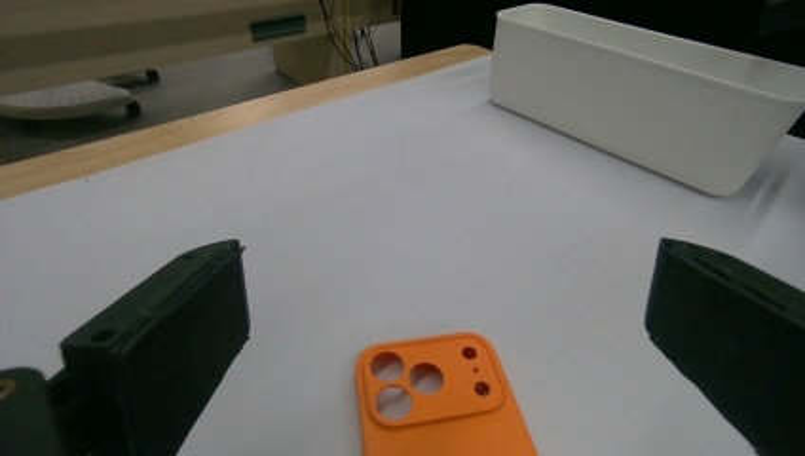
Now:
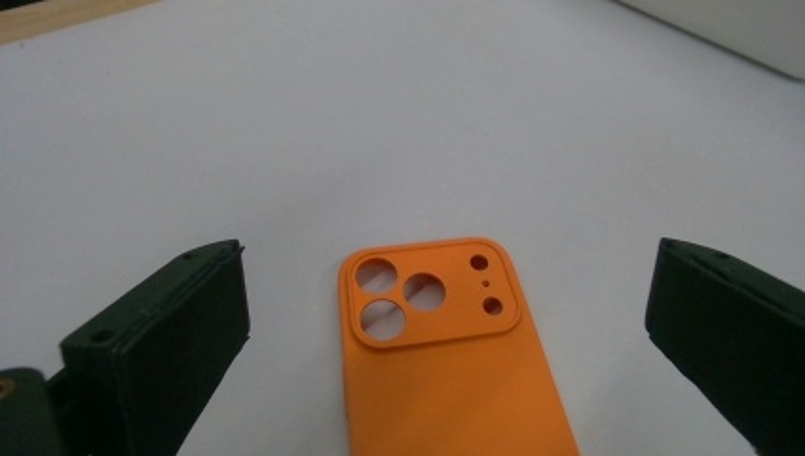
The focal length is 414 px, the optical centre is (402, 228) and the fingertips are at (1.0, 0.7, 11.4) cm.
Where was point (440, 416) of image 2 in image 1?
out of view
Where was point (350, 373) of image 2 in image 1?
[368, 448]
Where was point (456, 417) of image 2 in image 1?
out of view
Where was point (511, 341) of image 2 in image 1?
[499, 417]
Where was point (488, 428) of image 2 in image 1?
out of view
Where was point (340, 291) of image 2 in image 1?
[357, 379]
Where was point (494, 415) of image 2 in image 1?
out of view
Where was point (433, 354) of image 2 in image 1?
[437, 430]
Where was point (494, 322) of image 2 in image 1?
[484, 401]
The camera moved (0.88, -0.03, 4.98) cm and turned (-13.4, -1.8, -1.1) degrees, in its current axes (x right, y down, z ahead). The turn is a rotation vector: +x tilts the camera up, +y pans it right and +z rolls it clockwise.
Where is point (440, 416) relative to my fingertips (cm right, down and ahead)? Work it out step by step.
Match in image 1: out of view, so can't triangulate
Depth by eye ≈ 14.3 cm
Right of the camera = (x - centre x) × depth / focal length = (440 - 402) × 14.3 / 414 = 1.3 cm
Down from the camera = (y - centre y) × depth / focal length = (416 - 228) × 14.3 / 414 = 6.5 cm
Offset = (right, down, depth) - fingertips = (1.3, 6.5, 14.3) - (1.0, 0.7, 11.4) = (0.3, 5.8, 2.9) cm
Between the fingers? no
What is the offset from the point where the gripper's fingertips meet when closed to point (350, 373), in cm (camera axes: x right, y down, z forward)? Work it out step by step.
Match in image 1: (368, 448)
Lens distortion: small
Without the rotation = (368, 448) rotated by (13.4, 1.8, 1.1) degrees = (381, 335)
Parallax in y = 335 - 373 = -38 px
Pixels from centre = 335 - 228 = 107 px
Depth = (focal length × move down - pixels from centre × move ahead) / parallax = (414 × (-0.03) - 107 × 4.98) / (-38) = (-12.42 - 532.86) / (-38) = -545.28 / (-38) = 14.3 cm
Right of the camera = (x - centre x) × depth / focal length = (350 - 402) × 14.3 / 414 = -1.8 cm
Down from the camera = (y - centre y) × depth / focal length = (373 - 228) × 14.3 / 414 = 5.0 cm
Offset = (right, down, depth) - fingertips = (-1.8, 5.0, 14.3) - (1.0, 0.7, 11.4) = (-2.8, 4.3, 2.9) cm
Between the fingers? no
